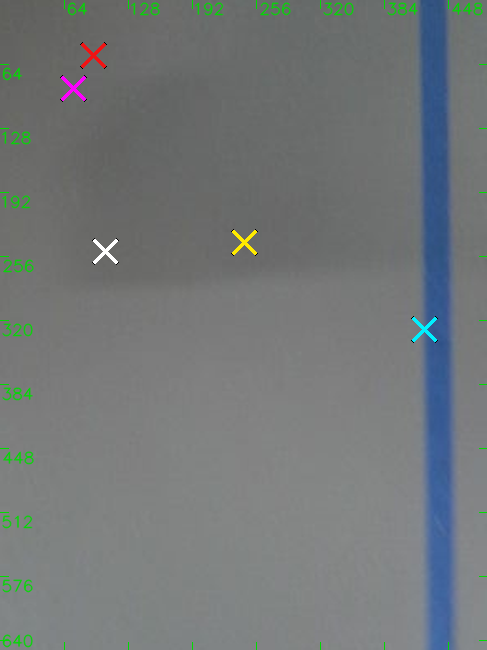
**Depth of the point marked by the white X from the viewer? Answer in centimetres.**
30.2

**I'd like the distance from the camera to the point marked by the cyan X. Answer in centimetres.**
29.5

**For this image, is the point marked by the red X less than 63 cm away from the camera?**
yes

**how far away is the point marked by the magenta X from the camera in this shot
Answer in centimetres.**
30.7

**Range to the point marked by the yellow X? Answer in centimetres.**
30.0

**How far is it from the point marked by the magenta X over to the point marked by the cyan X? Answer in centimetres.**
16.6

